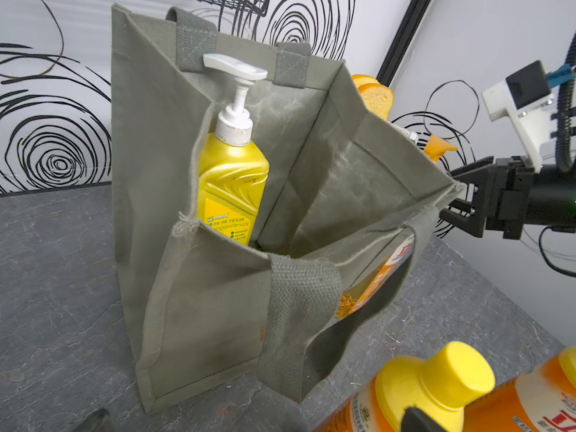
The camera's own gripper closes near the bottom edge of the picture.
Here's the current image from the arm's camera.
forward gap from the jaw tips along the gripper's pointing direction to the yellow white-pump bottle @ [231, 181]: 236 mm
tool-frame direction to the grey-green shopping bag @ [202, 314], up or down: Down
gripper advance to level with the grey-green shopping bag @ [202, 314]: 109 mm
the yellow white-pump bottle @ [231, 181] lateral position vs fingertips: Left 25 mm
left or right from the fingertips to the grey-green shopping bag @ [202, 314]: Left
